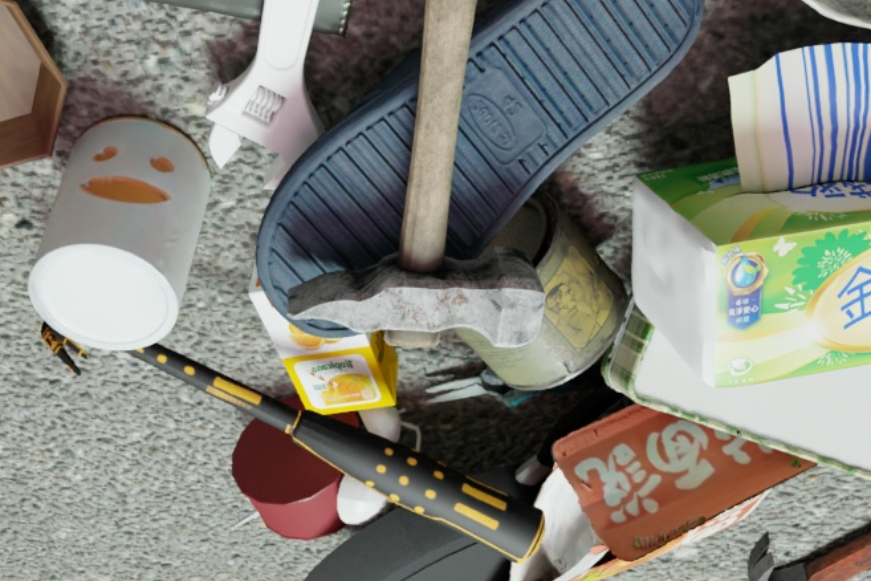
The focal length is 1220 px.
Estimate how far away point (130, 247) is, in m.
0.627
